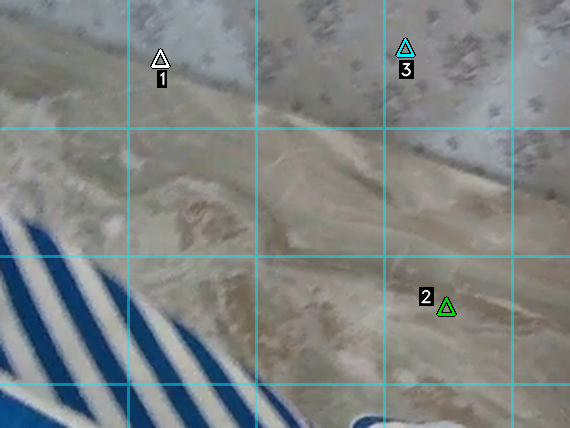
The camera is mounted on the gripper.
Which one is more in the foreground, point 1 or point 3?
point 3
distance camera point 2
0.516 m
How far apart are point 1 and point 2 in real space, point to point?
0.360 m
